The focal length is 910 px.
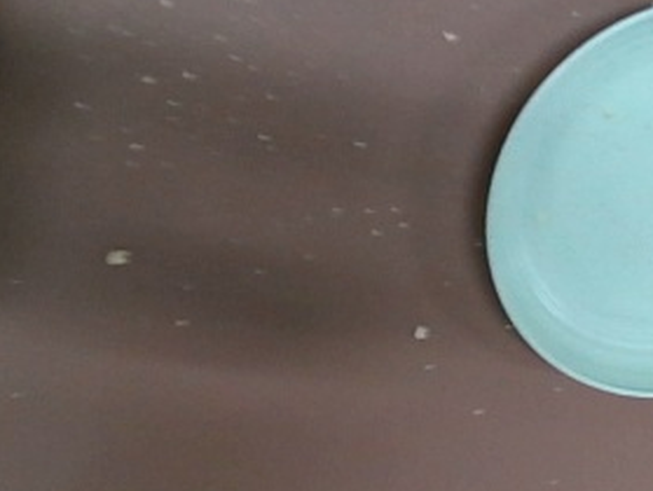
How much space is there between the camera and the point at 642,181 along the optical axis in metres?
0.428

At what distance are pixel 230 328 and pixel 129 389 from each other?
6.0cm

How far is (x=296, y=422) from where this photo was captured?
0.470 m

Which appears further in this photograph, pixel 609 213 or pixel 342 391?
pixel 342 391

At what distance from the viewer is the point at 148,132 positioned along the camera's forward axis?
1.356 feet

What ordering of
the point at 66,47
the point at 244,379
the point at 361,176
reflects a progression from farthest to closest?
the point at 244,379
the point at 361,176
the point at 66,47

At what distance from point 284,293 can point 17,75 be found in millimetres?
153

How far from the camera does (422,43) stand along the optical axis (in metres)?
0.405

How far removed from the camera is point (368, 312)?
0.450m

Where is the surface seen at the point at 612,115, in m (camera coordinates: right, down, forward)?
(0.133, -0.060, 0.416)

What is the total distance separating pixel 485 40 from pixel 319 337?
0.164m

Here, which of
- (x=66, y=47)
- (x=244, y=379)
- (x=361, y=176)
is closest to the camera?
(x=66, y=47)

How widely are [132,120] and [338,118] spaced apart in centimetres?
9.1

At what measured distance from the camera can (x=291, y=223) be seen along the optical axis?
1.416 ft

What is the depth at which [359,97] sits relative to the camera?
0.412m

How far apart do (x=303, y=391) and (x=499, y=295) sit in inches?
4.38

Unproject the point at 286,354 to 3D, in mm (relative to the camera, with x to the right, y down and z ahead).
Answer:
(-19, 55, 456)

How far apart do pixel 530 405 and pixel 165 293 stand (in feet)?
0.651

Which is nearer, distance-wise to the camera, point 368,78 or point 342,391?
point 368,78

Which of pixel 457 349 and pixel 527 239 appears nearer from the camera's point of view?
pixel 527 239

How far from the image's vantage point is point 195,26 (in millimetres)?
398

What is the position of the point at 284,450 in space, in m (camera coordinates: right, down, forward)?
(-0.022, 0.108, 0.476)

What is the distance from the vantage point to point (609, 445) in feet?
1.596
